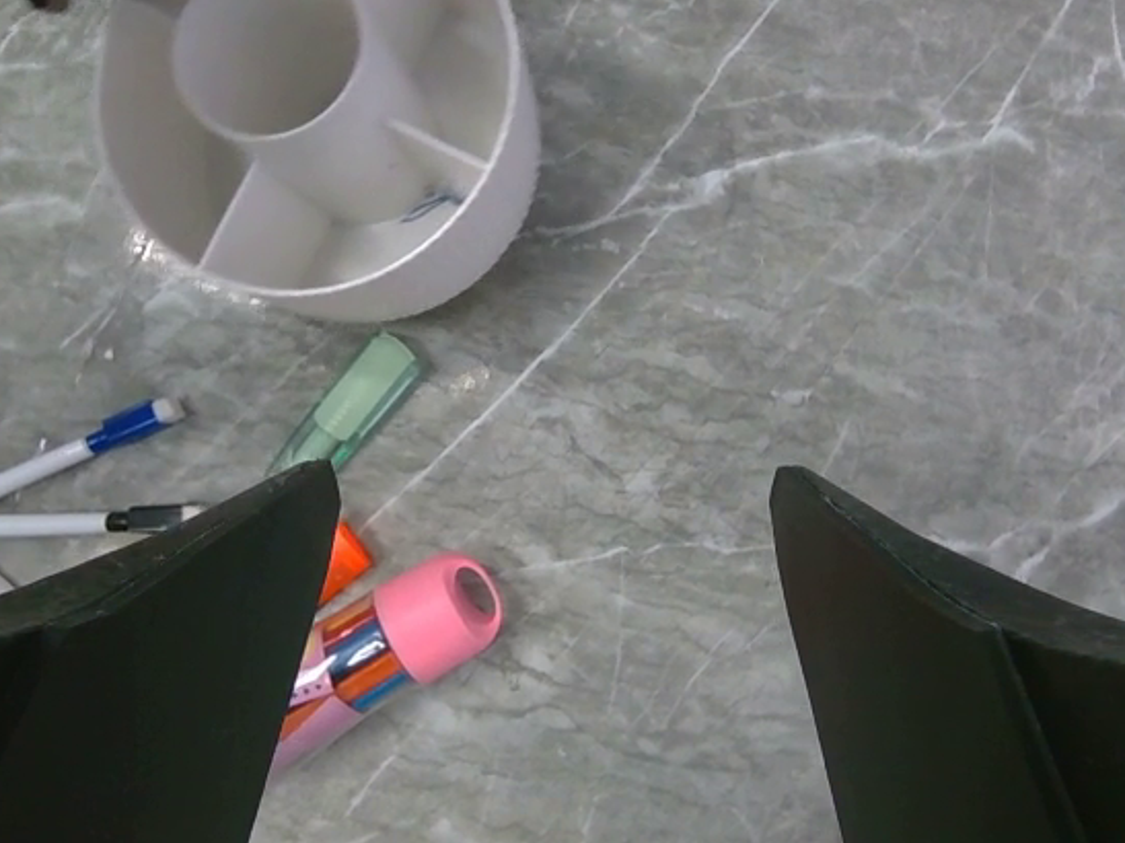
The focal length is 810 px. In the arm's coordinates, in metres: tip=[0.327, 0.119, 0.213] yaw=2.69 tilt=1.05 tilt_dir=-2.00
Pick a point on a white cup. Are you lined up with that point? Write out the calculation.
White cup: at (284, 68)
Where the gripper would land if lowered straight down: (582, 506)
Offset right in the image ≈ -0.105 m
Offset up in the image ≈ 0.153 m
Image right, in the arm's axes = (cos(yaw), sin(yaw)) = (cos(2.69), sin(2.69)) = (-0.900, 0.436)
Image up, in the arm's axes = (-sin(yaw), cos(yaw)) = (-0.436, -0.900)
Move = offset right × image right + offset up × image up = -0.105 × (-0.900, 0.436) + 0.153 × (-0.436, -0.900) = (0.028, -0.183) m
Target = tip + move = (0.327, 0.119) + (0.028, -0.183) = (0.355, -0.064) m
Length of the move = √(0.028² + (-0.183)²) = 0.185 m
Lined up (within 0.02 m)? 0.185 ≥ 0.02, so no
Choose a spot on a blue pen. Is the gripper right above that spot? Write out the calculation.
Blue pen: at (147, 418)
Where the gripper would land if lowered straight down: (582, 506)
Offset right in the image ≈ -0.187 m
Offset up in the image ≈ 0.035 m
Image right, in the arm's axes = (cos(yaw), sin(yaw)) = (cos(2.69), sin(2.69)) = (-0.900, 0.436)
Image up, in the arm's axes = (-sin(yaw), cos(yaw)) = (-0.436, -0.900)
Move = offset right × image right + offset up × image up = -0.187 × (-0.900, 0.436) + 0.035 × (-0.436, -0.900) = (0.153, -0.113) m
Target = tip + move = (0.327, 0.119) + (0.153, -0.113) = (0.480, 0.006) m
Length of the move = √(0.153² + (-0.113)²) = 0.190 m
Lined up (within 0.02 m)? 0.190 ≥ 0.02, so no
